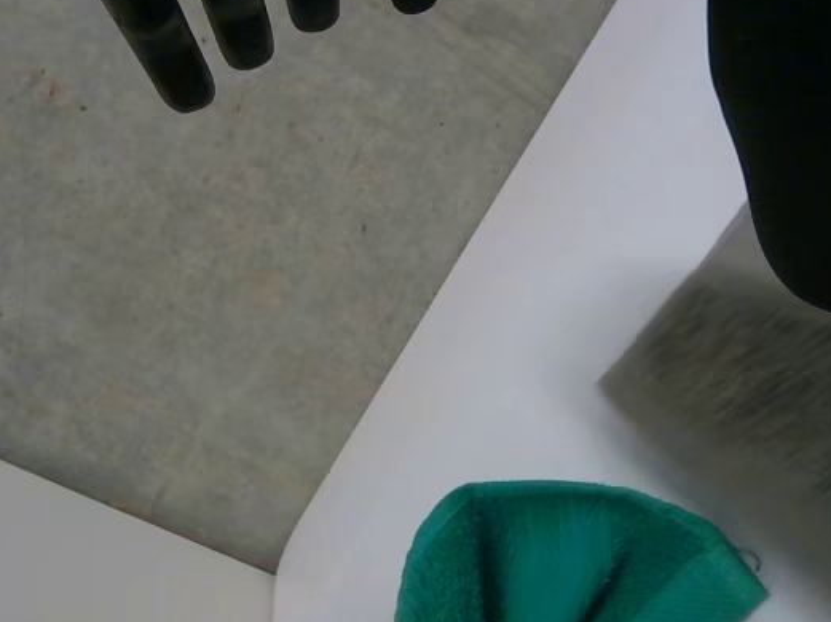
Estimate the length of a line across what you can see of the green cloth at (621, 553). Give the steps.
Actual size ≈ 11.0 cm
Edge pixels: (407, 553), (742, 553)
Size in pixels = 742 - 407 = 335 px
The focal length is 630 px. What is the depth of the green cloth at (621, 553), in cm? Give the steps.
Depth = focal length × actual size / size in pixels = 630 × 11.0 / 335 = 20.7 cm
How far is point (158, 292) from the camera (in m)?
0.596
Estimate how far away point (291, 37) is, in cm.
58.9
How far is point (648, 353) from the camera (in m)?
0.297
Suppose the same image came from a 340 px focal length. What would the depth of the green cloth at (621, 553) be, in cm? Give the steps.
Depth = focal length × actual size / size in pixels = 340 × 11.0 / 335 = 11.2 cm
